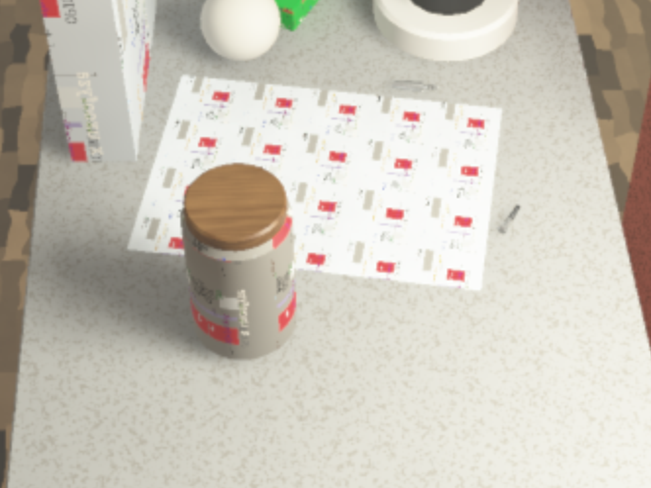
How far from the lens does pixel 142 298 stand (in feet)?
4.168

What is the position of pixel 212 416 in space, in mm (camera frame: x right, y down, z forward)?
(-86, 132, 1198)

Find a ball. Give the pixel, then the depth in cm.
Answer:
(240, 20), 139.1 cm

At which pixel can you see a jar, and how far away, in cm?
(240, 259), 112.8 cm

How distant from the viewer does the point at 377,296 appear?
4.160ft

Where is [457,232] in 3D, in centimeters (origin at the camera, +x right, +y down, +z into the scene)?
(11.2, -1.0, 131.0)

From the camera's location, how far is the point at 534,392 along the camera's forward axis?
1.207 metres

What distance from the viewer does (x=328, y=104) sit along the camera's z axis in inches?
55.42

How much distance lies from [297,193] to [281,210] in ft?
0.690

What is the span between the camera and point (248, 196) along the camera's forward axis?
114.0 centimetres

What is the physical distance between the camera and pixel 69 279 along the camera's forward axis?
4.214 feet

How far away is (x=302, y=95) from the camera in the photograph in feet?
4.646

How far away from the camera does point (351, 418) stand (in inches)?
47.03
